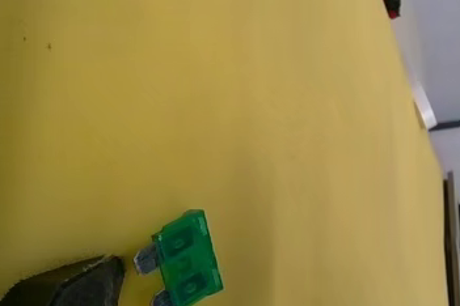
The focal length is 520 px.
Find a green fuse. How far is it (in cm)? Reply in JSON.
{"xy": [188, 263], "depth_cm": 10.7}
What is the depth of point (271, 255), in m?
0.168
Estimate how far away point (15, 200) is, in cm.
8.3
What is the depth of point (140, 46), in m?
0.117
